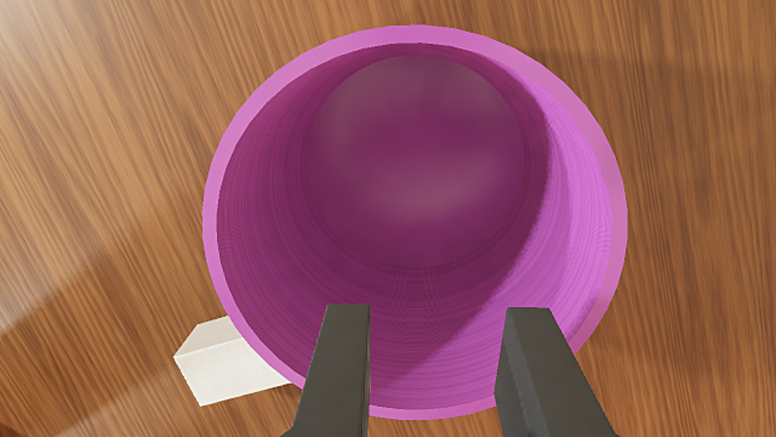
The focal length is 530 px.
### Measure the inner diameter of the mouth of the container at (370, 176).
about 4 inches

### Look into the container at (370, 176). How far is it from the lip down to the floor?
about 3 inches

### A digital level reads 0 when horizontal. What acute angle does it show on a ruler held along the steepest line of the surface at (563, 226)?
about 87°

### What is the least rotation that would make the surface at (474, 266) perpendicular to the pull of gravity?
about 79°

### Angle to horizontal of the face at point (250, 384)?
about 0°

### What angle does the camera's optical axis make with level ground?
about 70°

